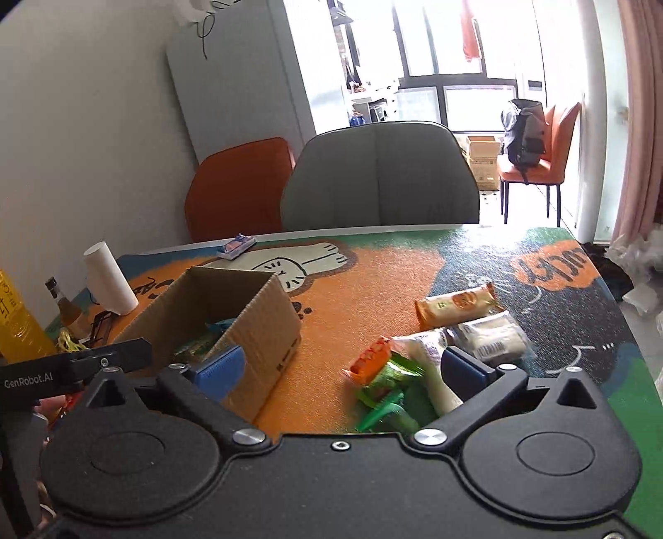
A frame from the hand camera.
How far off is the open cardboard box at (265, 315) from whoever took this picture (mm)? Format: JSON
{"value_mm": 292}

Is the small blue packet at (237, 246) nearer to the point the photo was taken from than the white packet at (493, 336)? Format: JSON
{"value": false}

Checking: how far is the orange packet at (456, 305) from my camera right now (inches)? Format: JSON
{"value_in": 13.2}

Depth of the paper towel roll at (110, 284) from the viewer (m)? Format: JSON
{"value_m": 0.467}

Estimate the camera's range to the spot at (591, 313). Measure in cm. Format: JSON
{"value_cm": 29.4}

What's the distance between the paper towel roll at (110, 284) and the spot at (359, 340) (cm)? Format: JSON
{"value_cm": 47.4}

